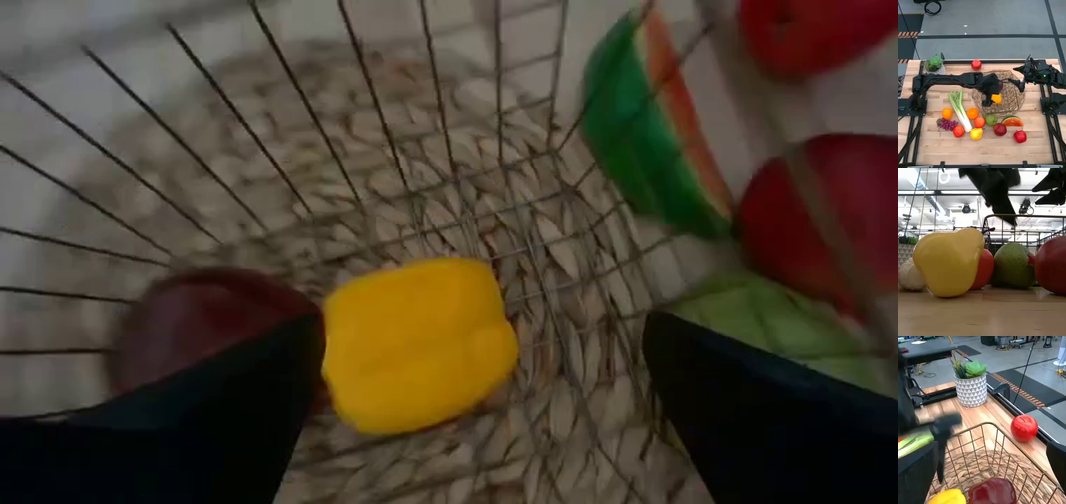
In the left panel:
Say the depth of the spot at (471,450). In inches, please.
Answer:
9.1 in.
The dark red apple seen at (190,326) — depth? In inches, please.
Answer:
Its depth is about 7.5 in.
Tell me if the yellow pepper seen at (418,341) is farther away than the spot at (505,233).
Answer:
no
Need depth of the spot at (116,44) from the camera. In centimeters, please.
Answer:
It's 31.6 cm away.
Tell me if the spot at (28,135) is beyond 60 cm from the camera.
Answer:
no
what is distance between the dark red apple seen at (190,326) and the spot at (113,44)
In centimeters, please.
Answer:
Estimated: 25.3 cm.
